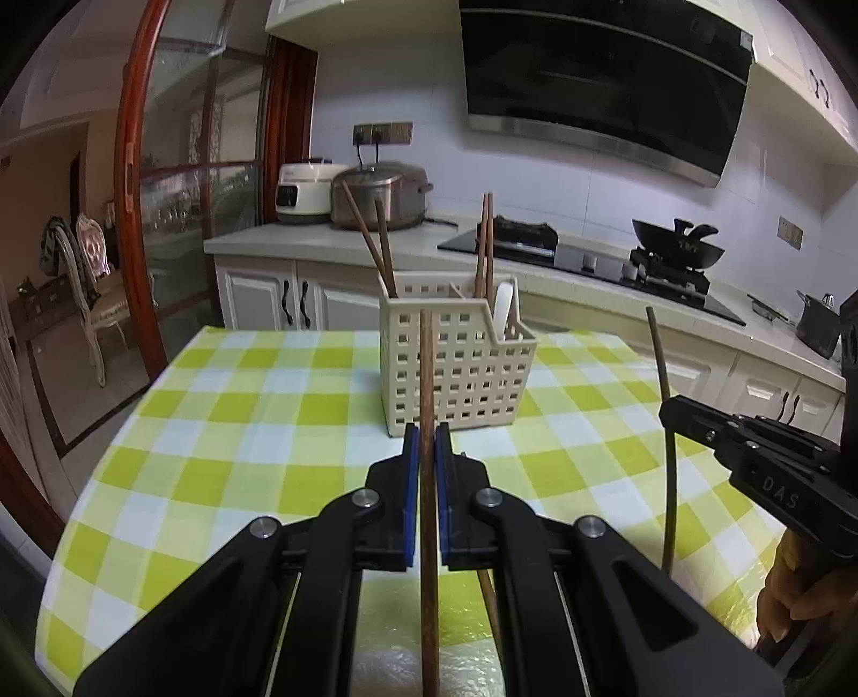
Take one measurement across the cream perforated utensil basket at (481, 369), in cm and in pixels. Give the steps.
Physical span ≈ 16.0 cm
Edge pixels: (456, 273), (461, 428)
Span in the image = √((461 − 456)² + (428 − 273)²) = 155 px
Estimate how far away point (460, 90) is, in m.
0.925
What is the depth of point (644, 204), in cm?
90.1
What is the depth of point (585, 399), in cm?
40.8
